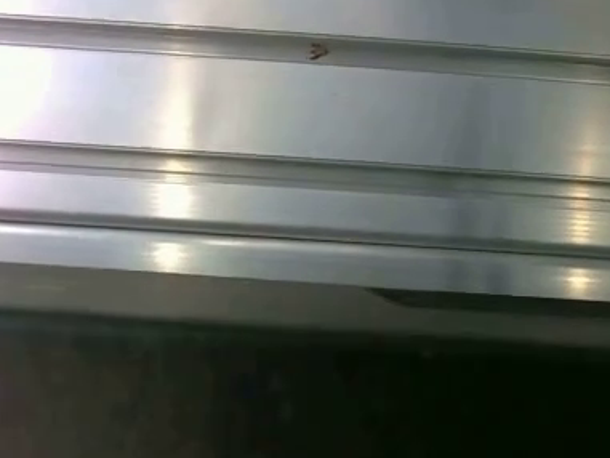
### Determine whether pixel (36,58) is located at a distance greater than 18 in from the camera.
No

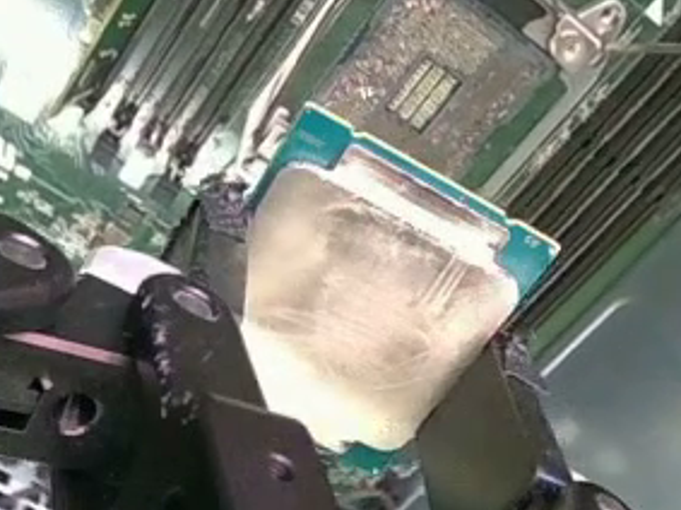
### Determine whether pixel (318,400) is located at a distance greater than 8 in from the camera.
No

